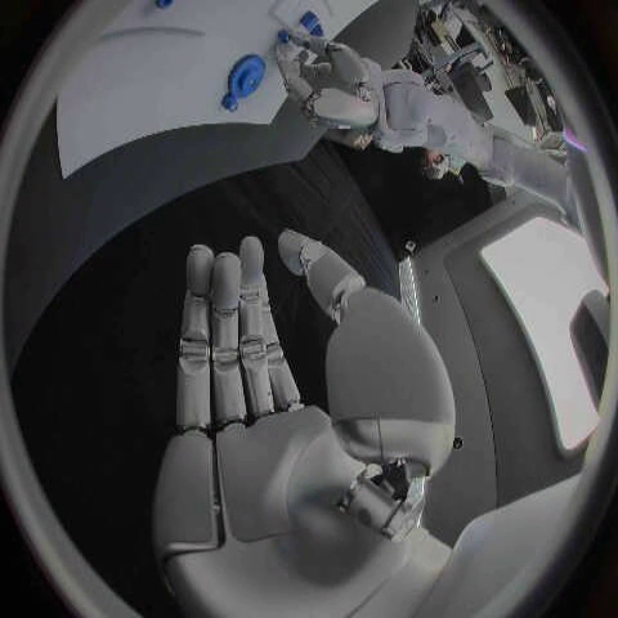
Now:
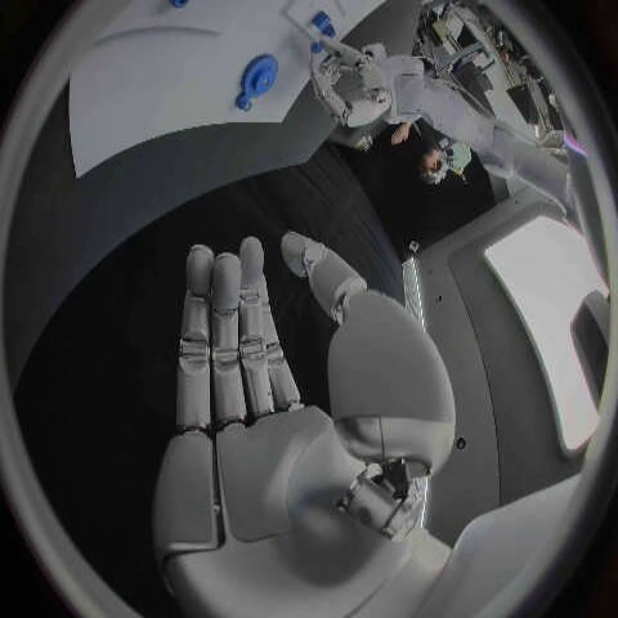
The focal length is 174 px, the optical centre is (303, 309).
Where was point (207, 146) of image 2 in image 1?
[198, 144]
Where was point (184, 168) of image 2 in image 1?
[175, 166]
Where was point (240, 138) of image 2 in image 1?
[231, 136]
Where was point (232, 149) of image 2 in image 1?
[223, 148]
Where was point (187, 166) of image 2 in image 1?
[178, 165]
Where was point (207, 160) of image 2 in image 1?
[198, 158]
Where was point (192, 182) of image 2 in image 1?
[183, 180]
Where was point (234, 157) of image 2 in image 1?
[226, 155]
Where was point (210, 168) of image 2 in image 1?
[201, 166]
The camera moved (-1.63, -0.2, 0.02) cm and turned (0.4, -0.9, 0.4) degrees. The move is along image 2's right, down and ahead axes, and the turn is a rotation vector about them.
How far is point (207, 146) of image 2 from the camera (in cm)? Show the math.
Match in image 1: (198, 144)
Lens distortion: too large to triangulate
Depth ≈ 21.2 cm
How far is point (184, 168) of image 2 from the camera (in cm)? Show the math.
Match in image 1: (175, 166)
Lens distortion: too large to triangulate
Depth ≈ 20.5 cm
